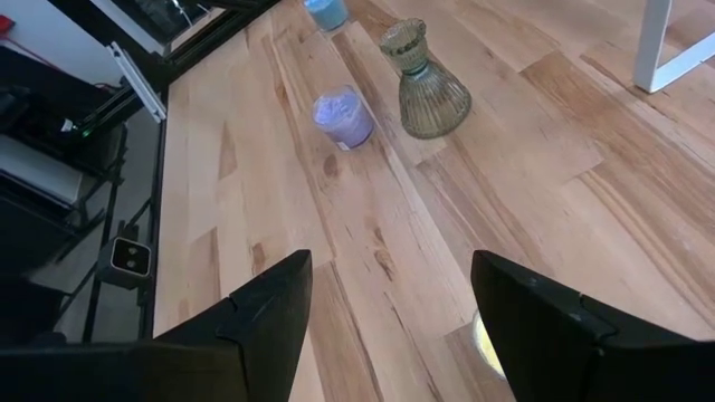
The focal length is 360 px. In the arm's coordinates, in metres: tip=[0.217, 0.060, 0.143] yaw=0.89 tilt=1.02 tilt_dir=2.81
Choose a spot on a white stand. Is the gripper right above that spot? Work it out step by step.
White stand: pixel (654, 77)
Spot straight below the gripper: (505, 352)
Error right in the picture ≈ 0.136 m
Error up in the picture ≈ 0.168 m
Picture right, in the arm's axes = (cos(yaw), sin(yaw)) = (cos(0.89), sin(0.89)) = (0.629, 0.777)
Picture up, in the arm's axes = (-sin(yaw), cos(yaw)) = (-0.777, 0.629)
Move = error right · picture right + error up · picture up = 0.136 · (0.629, 0.777) + 0.168 · (-0.777, 0.629) = (-0.045, 0.211) m
Goal = tip + move = (0.217, 0.060) + (-0.045, 0.211) = (0.172, 0.271) m
Length of the move = √((-0.045)² + 0.211²) = 0.216 m
Lined up (within 0.02 m)? 0.216 ≥ 0.02, so no
